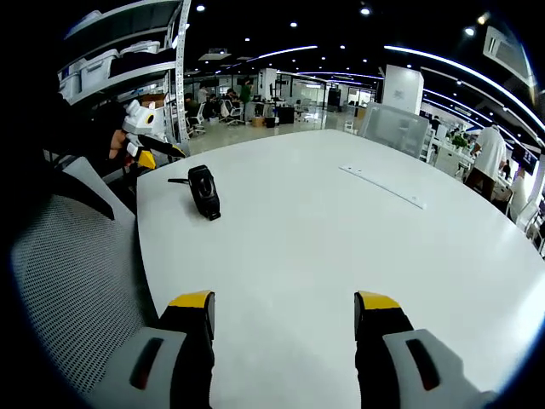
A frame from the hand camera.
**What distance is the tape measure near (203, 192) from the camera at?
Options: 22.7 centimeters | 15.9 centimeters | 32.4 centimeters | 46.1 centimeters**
32.4 centimeters

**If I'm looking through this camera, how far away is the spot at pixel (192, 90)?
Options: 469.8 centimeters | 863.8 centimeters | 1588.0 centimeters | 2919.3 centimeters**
469.8 centimeters

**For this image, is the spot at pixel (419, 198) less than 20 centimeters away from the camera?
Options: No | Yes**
No

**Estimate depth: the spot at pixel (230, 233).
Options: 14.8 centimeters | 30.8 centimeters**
30.8 centimeters

